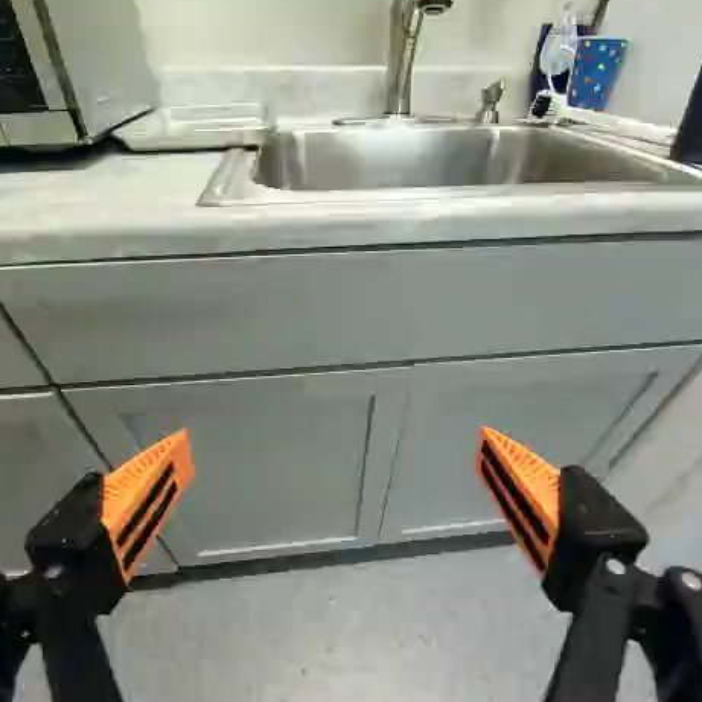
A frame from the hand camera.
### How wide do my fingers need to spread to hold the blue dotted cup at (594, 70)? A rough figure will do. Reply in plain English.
It's about 82 millimeters across.

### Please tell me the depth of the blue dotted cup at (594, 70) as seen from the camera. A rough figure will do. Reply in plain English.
The camera is 660 millimeters from the blue dotted cup at (594, 70).

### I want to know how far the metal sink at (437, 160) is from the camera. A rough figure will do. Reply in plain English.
It's roughly 750 millimeters from the lens.

